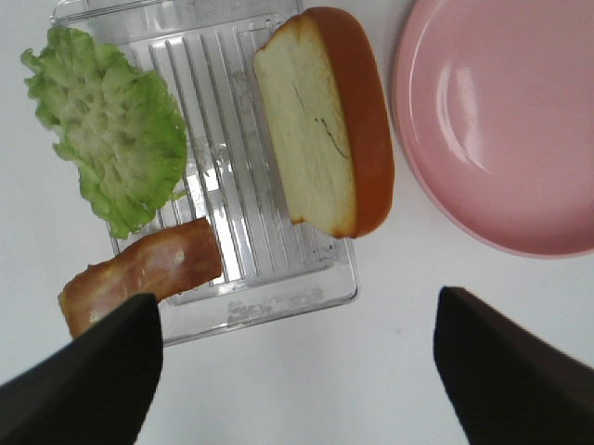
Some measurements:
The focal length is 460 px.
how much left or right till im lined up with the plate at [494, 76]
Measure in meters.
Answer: 0.136m to the right
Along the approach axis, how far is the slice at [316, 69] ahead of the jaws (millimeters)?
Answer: 89mm
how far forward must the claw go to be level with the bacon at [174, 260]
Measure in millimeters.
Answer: 168mm
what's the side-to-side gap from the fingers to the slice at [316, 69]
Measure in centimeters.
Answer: 1.0cm to the right
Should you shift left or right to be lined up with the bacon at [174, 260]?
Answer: Left
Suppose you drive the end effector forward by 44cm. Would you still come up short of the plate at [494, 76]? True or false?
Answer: False
